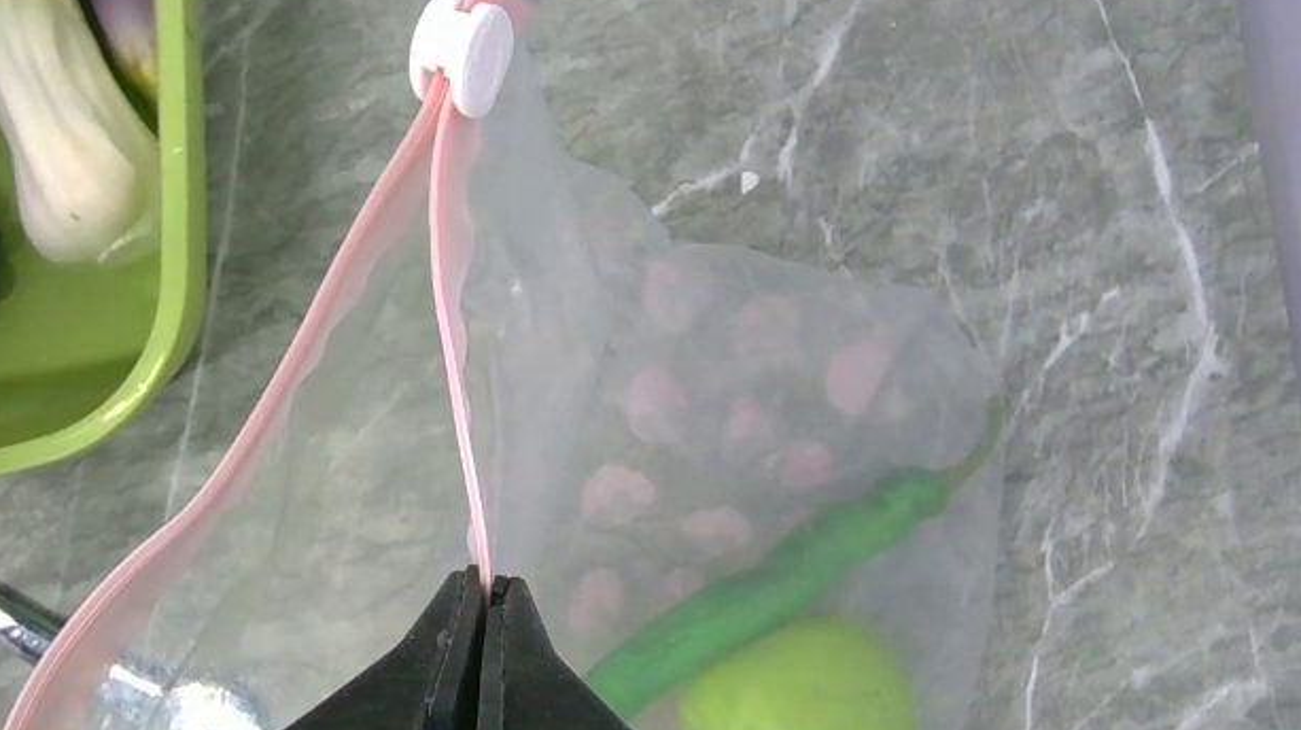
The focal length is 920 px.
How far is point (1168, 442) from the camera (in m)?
0.358
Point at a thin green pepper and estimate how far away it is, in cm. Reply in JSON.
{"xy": [758, 597], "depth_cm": 36.1}
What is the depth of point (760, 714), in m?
0.349
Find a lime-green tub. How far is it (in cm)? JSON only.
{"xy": [58, 361], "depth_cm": 36.7}
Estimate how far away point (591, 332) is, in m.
0.353
